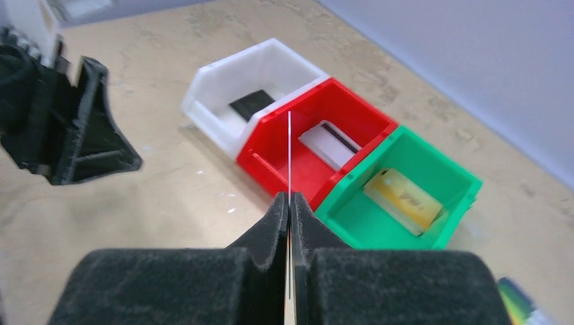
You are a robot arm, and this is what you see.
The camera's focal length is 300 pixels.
From the gripper, is the white plastic bin at (268, 68) toward the right or left edge of the image?
=> left
Going from the white plastic bin at (268, 68) to the red plastic bin at (329, 103), what are the camera-frame left/right, up/down and forward/back distances? Answer in centimeters.
=> right 9.5 centimetres, down 6.6 centimetres, back 4.0 centimetres
